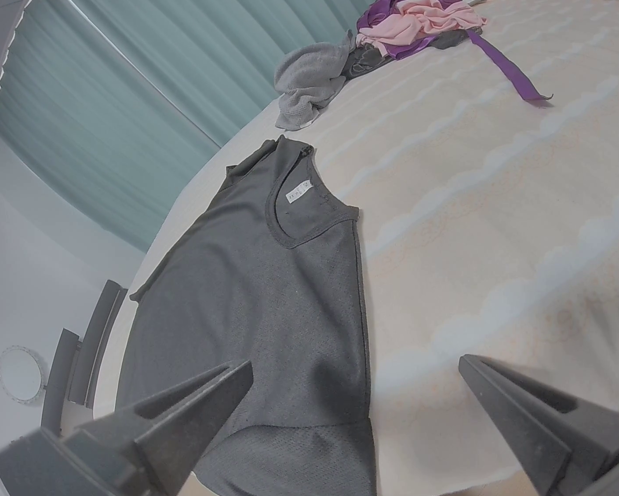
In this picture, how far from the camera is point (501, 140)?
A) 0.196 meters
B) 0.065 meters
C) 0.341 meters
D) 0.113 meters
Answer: D
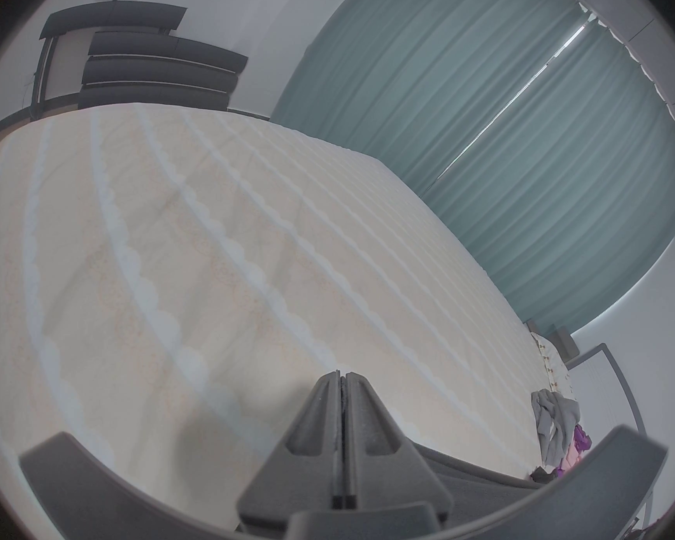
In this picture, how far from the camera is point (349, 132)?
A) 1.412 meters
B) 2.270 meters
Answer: A
